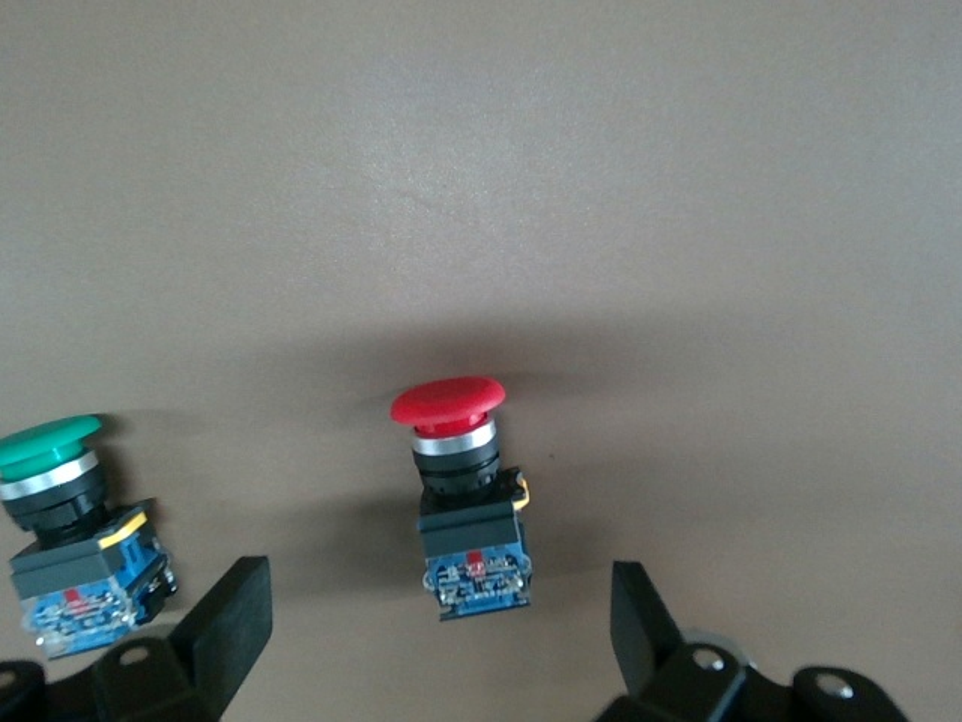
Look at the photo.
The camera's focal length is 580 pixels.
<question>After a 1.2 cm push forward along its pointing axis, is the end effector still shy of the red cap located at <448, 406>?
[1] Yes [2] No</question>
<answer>1</answer>
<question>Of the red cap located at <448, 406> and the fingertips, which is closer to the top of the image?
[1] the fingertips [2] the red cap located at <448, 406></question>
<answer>2</answer>
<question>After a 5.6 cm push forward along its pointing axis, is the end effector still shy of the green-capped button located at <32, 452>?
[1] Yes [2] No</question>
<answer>2</answer>
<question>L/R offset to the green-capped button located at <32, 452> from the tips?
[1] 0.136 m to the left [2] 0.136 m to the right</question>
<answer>1</answer>
